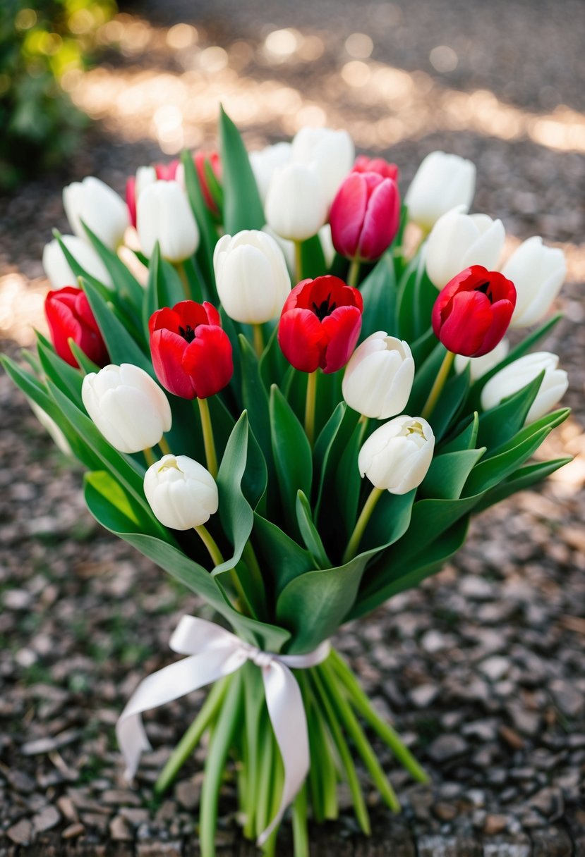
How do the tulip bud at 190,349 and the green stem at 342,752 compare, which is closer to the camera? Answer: tulip bud
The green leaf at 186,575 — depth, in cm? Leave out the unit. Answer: 70
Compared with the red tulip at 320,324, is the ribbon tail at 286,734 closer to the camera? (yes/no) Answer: no
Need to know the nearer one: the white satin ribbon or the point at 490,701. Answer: white satin ribbon
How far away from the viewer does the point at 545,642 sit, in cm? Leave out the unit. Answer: 114
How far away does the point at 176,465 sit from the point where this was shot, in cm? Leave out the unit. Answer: 63
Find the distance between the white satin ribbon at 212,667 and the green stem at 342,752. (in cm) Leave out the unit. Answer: 13
